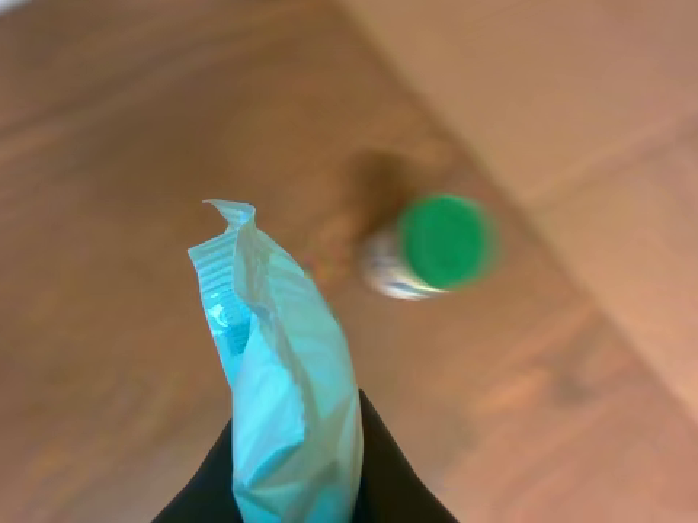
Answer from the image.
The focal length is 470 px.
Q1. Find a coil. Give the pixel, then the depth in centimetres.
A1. not in the image

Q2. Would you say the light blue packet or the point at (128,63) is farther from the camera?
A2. point at (128,63)

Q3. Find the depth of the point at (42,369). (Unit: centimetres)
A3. 31.7

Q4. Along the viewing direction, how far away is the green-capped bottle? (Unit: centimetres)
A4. 34.1

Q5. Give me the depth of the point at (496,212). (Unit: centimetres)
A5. 46.0

